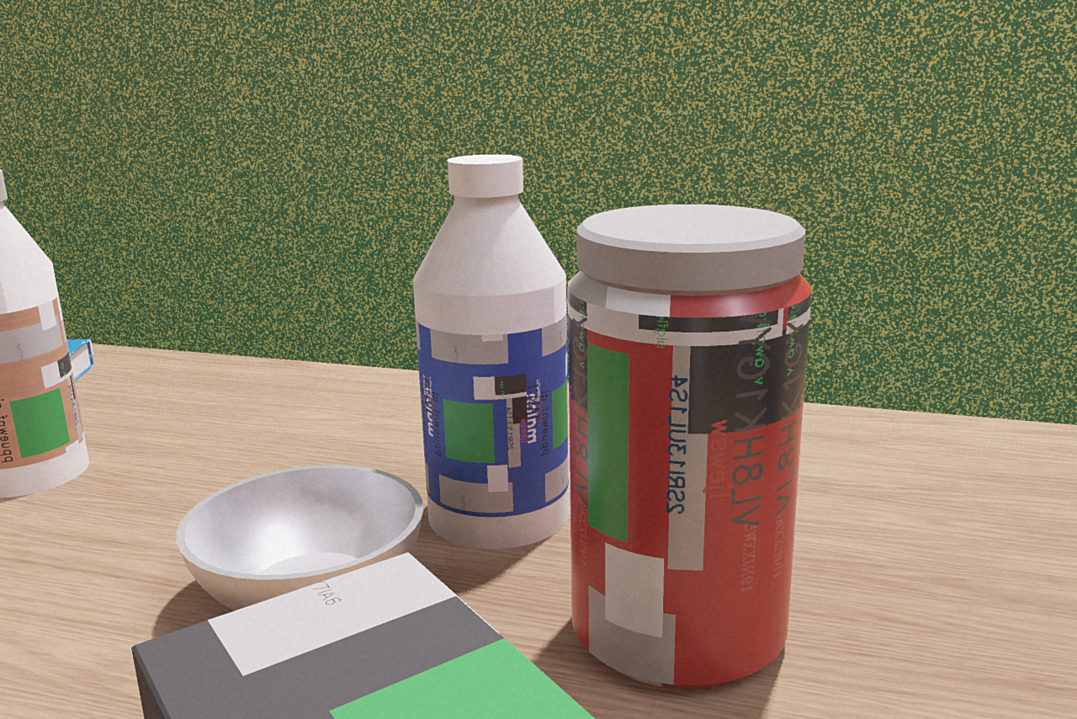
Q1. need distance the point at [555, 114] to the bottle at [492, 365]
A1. About 0.450 metres apart.

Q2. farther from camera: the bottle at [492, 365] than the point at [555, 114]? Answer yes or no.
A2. no

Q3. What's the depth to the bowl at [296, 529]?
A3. That's 0.404 metres.

